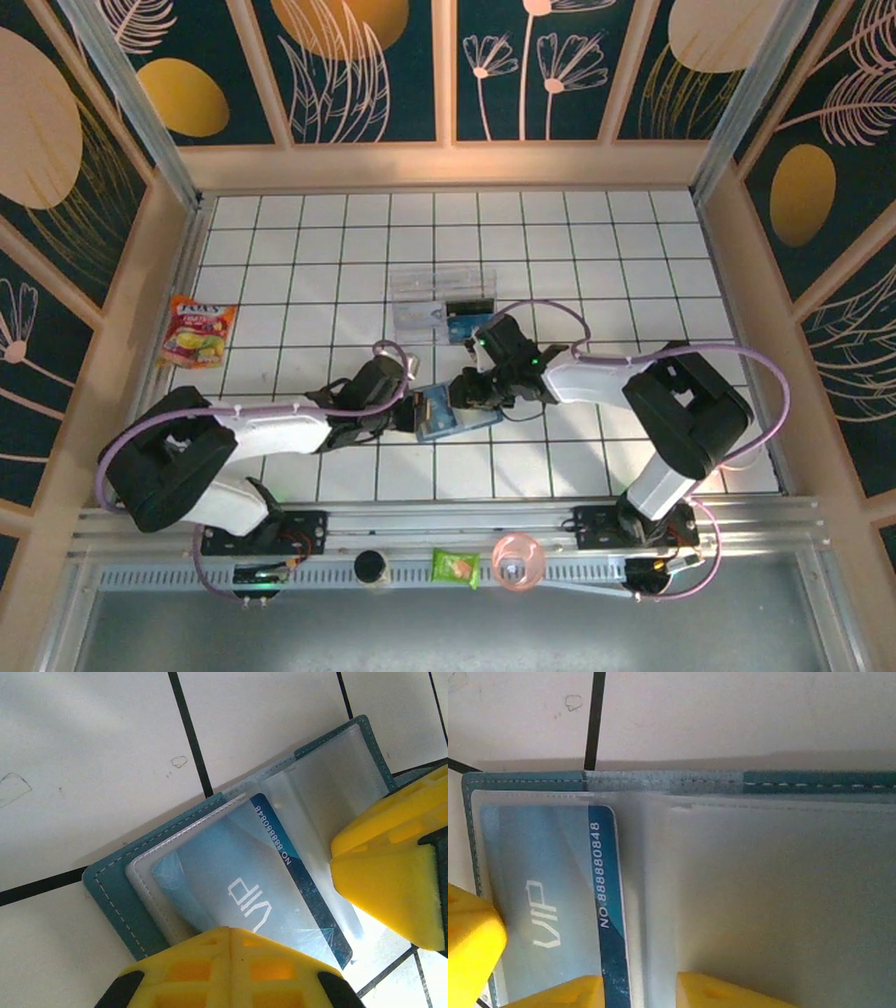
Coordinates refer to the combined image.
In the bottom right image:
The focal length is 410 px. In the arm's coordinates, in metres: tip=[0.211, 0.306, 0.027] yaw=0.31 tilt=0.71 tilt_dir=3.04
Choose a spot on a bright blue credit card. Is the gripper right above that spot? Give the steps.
Bright blue credit card: pixel (548, 891)
Going straight down, the gripper lands at: (669, 973)
Gap right in the image ~ -0.036 m
Gap up in the image ~ 0.017 m
Image right, in the arm's axes = (cos(yaw), sin(yaw)) = (cos(0.31), sin(0.31)) = (0.952, 0.305)
Image up, in the arm's axes = (-sin(yaw), cos(yaw)) = (-0.305, 0.952)
Move = gap right * image right + gap up * image up = -0.036 * (0.952, 0.305) + 0.017 * (-0.305, 0.952) = (-0.039, 0.005) m
New position = tip + move = (0.211, 0.306) + (-0.039, 0.005) = (0.172, 0.311) m
Length of the move = sqrt((-0.039)**2 + 0.005**2) = 0.039 m
Lined up (within 0.02 m)? 0.039 >= 0.02, so no
